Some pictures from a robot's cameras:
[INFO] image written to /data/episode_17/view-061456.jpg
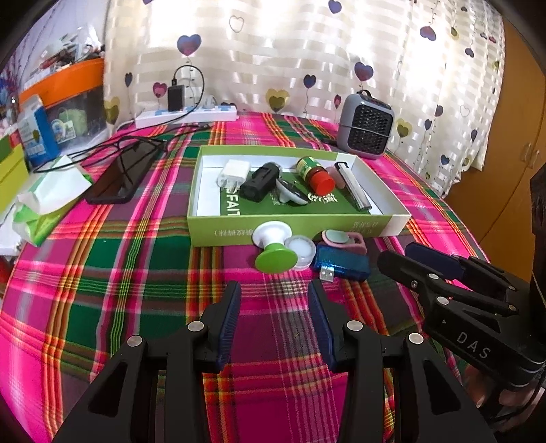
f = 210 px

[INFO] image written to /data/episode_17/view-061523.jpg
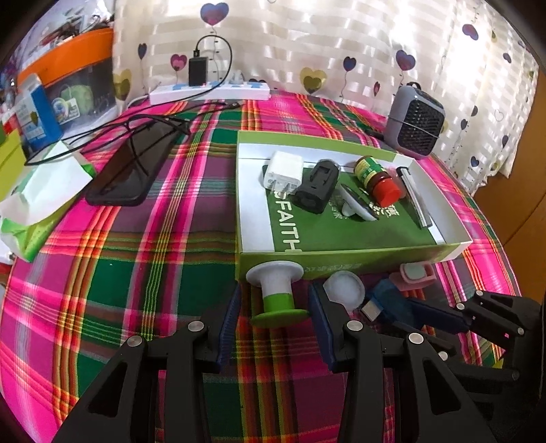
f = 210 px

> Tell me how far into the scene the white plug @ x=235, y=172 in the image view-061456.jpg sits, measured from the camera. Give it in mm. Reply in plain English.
It's roughly 235 millimeters from the lens.
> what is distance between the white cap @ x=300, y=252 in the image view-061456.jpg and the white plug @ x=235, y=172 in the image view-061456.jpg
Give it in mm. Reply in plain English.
It comes to 125 millimeters.
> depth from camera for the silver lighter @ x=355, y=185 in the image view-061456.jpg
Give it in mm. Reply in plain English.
About 256 millimeters from the camera.
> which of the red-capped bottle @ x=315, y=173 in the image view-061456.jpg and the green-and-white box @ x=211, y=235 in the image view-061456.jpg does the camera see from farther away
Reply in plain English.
That would be the red-capped bottle.
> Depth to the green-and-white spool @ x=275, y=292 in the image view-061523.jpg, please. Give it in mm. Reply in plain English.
It's 106 millimeters away.
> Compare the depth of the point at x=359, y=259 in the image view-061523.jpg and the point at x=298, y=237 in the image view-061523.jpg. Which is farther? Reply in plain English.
The point at x=298, y=237 in the image view-061523.jpg is the farther one.
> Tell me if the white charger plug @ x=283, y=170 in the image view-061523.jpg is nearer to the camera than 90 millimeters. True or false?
False.
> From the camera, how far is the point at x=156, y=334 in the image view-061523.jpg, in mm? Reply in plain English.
102 millimeters.
